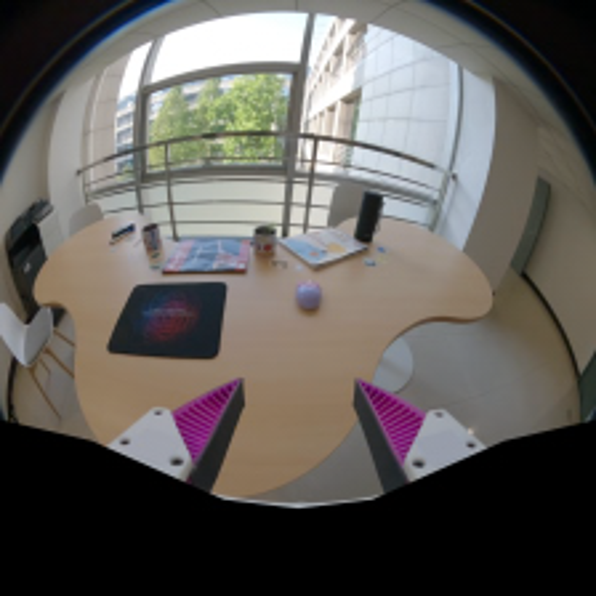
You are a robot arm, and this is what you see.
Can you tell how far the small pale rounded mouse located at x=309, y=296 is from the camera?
Depth: 56.4 centimeters.
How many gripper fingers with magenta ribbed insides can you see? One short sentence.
There are two gripper fingers.
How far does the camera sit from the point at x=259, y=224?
Roughly 209.9 centimeters from the viewpoint.
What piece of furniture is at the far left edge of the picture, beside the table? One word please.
Chair
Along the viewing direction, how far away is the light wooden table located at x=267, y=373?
Close to 42.9 centimeters.
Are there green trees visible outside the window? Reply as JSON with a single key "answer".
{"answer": "yes"}
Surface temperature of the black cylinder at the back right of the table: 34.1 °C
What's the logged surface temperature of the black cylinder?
34.1 °C
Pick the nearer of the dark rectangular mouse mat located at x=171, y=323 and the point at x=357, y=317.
That would be the dark rectangular mouse mat located at x=171, y=323.
